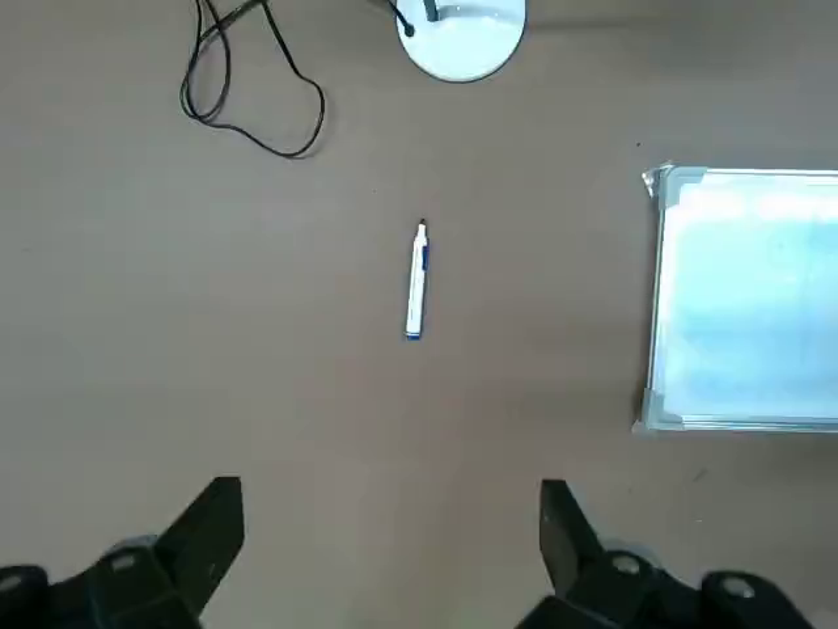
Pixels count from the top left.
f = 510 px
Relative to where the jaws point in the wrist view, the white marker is 3.4 in up.
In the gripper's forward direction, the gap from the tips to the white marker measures 17.1 in.
